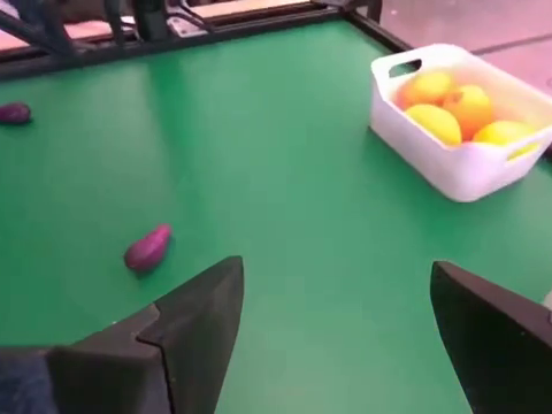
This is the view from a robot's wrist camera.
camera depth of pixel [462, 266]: 33.2cm
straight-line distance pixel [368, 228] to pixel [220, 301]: 30.4cm
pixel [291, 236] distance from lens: 36.5cm
